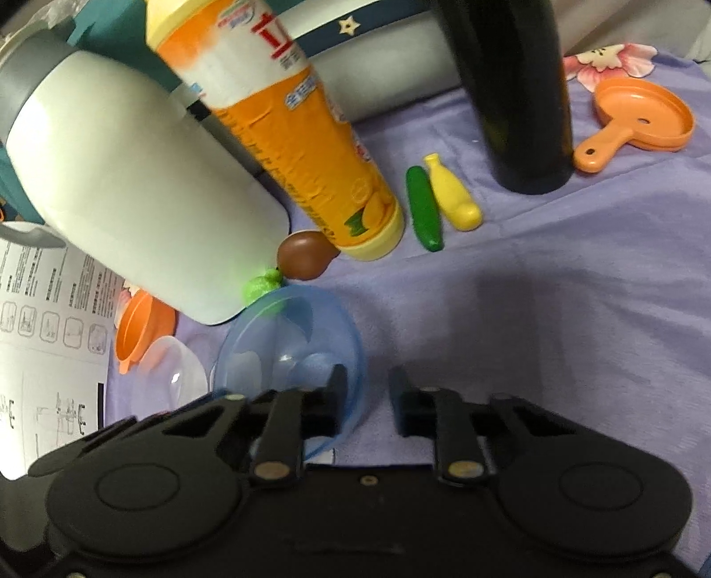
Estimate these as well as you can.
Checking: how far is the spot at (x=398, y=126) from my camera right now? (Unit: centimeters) Close to 27.7 cm.
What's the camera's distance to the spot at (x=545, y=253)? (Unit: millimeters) Roughly 175 mm.
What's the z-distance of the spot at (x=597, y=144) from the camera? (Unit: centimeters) It's roughly 16.7 cm from the lens.
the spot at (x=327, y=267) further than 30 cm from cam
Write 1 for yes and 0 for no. 0
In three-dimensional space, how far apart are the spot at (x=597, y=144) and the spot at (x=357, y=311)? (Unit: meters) It's about 0.205 m.
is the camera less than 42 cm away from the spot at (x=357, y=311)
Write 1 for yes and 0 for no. 1
